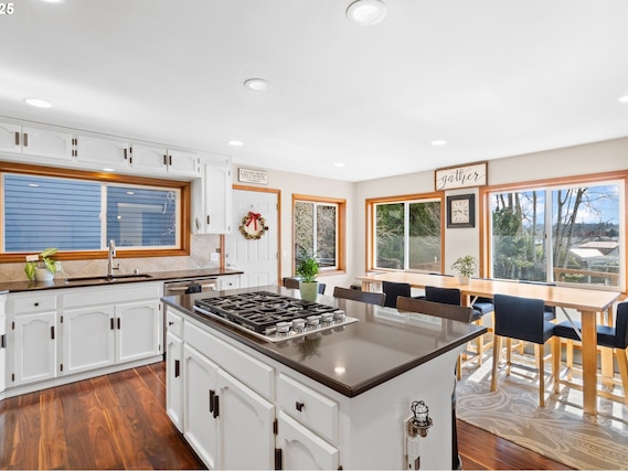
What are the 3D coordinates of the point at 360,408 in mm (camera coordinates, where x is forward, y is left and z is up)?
(1072, -148, -553)

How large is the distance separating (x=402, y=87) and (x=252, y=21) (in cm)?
119

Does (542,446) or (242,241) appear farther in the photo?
(242,241)

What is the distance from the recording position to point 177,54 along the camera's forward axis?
2.00 m

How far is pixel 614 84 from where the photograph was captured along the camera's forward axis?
92.0 inches

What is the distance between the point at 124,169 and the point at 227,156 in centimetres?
127

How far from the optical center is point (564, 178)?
4.05 metres

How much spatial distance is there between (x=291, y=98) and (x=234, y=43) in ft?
2.57

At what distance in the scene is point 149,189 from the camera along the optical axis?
429 cm

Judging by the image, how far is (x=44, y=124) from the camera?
10.4 feet

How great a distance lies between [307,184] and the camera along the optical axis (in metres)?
5.91

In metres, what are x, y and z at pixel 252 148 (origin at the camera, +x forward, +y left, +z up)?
(4.13, 0.76, 1.07)

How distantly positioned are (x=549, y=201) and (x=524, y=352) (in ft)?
6.33

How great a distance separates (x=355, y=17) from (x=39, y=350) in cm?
362

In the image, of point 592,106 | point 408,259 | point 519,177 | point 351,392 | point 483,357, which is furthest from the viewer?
point 408,259

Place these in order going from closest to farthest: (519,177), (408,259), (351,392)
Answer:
(351,392) → (519,177) → (408,259)

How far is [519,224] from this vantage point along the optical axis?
457cm

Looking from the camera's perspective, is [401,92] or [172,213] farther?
[172,213]

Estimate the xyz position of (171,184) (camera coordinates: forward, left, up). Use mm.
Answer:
(4406, 1859, 663)

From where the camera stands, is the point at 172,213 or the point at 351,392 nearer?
the point at 351,392

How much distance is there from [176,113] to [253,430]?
259cm

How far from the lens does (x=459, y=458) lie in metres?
2.01

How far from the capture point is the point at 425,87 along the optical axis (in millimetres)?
2408
